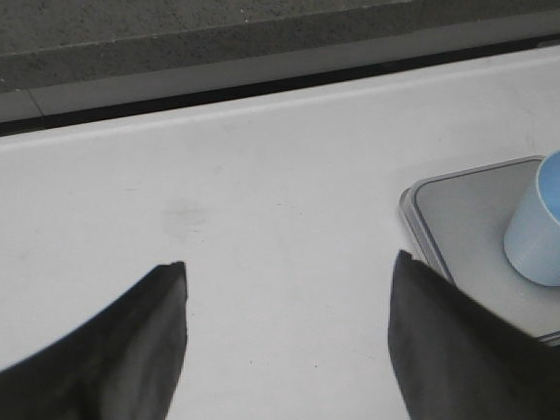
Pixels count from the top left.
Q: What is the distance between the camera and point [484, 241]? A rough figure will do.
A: 369 mm.
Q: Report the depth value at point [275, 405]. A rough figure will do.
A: 344 mm.
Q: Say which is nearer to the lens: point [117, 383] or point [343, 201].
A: Point [117, 383].
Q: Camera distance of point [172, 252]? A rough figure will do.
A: 407 mm.
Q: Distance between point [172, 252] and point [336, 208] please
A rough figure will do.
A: 147 mm.
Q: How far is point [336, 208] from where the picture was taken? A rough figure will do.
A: 428 mm.
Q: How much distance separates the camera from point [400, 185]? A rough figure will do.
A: 441 mm.
